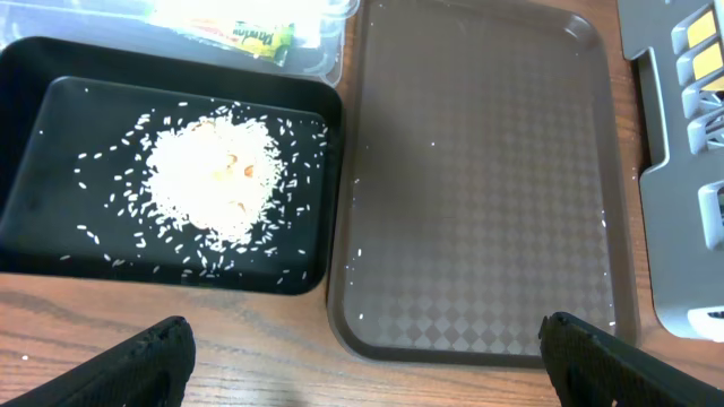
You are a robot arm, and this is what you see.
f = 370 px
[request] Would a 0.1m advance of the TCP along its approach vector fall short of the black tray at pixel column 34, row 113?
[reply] Yes
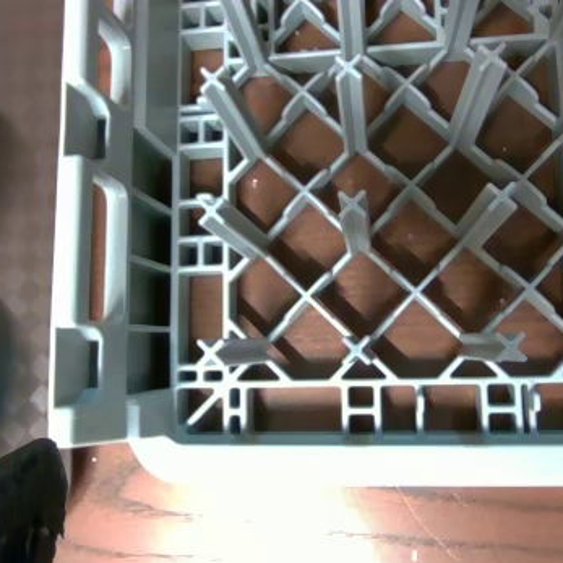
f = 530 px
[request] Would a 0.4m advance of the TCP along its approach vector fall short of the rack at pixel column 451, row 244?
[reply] No
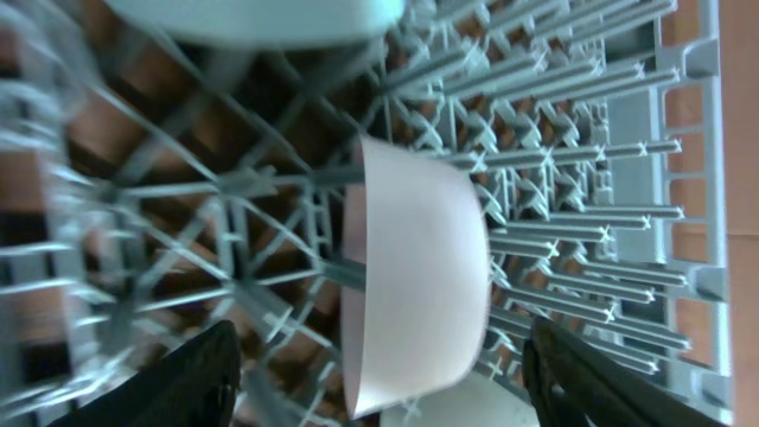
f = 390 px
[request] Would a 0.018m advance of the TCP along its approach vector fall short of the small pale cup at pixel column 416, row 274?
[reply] Yes
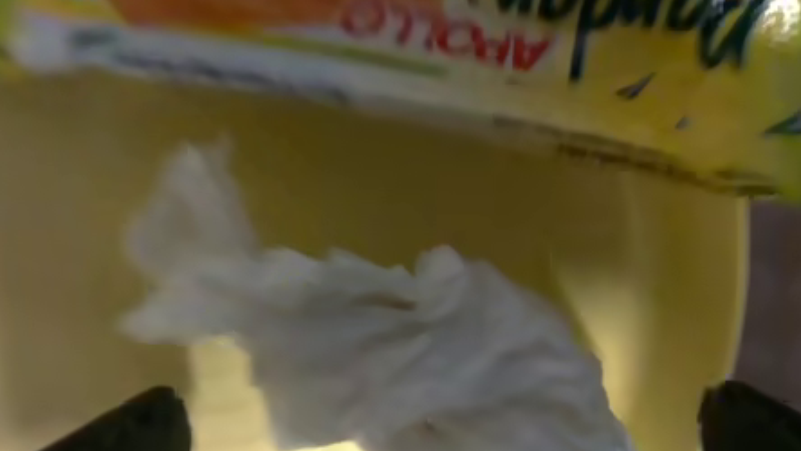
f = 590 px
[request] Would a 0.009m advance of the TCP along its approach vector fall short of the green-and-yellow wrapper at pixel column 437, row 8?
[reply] Yes
